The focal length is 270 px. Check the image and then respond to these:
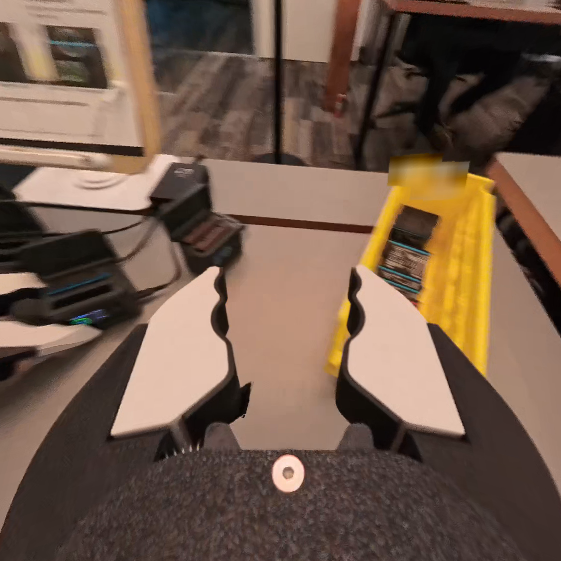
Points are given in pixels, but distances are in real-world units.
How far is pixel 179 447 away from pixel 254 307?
0.874 ft

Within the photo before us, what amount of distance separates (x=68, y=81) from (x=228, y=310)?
302 mm

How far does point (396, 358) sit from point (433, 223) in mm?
359

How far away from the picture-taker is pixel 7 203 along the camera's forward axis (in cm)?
30.4

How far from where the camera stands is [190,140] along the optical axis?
78.47 inches

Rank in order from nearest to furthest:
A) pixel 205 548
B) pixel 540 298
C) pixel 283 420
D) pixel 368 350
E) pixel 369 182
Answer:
pixel 205 548 → pixel 368 350 → pixel 283 420 → pixel 540 298 → pixel 369 182

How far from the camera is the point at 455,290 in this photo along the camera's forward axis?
0.277 meters

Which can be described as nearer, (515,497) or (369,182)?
(515,497)

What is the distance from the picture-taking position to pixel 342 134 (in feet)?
6.967

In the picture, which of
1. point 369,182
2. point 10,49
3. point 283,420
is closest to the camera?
point 283,420

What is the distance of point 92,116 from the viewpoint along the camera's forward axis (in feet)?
1.029

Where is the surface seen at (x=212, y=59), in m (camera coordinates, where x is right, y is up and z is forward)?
(-0.763, 2.520, 3.133)

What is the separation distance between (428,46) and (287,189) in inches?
74.08

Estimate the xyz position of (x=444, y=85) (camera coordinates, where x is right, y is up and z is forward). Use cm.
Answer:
(100.0, 117.9, 162.0)

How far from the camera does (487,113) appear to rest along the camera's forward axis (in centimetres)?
248.4

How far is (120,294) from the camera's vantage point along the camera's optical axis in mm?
280

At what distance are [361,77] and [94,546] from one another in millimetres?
3825

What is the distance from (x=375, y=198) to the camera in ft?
1.540

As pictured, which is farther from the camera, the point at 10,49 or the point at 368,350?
the point at 10,49

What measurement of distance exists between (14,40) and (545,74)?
197.62 inches

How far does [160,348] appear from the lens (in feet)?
0.268

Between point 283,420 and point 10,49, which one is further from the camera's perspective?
point 10,49

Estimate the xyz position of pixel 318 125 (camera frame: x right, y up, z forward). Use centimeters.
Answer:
(32.0, 126.4, 220.8)
